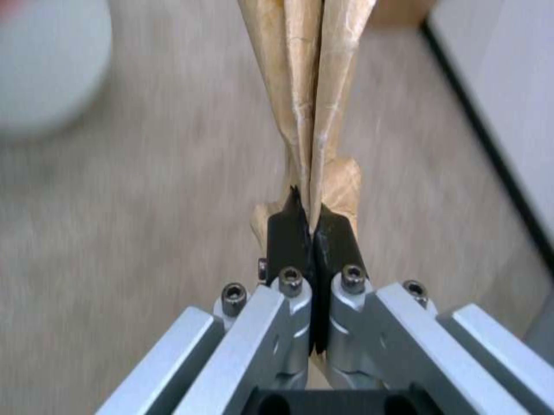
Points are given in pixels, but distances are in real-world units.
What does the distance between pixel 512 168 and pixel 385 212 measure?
0.60 metres

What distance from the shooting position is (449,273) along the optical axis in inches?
27.58

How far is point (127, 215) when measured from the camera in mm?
416

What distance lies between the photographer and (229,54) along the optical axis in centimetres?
59.9

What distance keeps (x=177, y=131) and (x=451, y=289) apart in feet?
2.23

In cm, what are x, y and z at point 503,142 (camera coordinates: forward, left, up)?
(93.6, -75.5, 16.8)

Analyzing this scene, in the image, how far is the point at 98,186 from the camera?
1.347 feet

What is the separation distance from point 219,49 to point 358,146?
0.37 m

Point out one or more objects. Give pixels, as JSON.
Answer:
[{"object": "brown paper bag", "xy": [311, 87]}]

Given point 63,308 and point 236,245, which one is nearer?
point 63,308

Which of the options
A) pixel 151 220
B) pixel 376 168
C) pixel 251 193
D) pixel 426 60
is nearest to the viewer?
pixel 151 220

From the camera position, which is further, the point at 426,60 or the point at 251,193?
the point at 426,60

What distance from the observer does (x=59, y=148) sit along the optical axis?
0.40 metres

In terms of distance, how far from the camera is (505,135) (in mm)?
929

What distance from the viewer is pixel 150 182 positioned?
0.45 metres

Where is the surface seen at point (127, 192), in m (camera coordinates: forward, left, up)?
(0.426, 0.229, 0.018)

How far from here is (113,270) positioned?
1.271ft

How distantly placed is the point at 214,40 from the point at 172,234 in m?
0.34
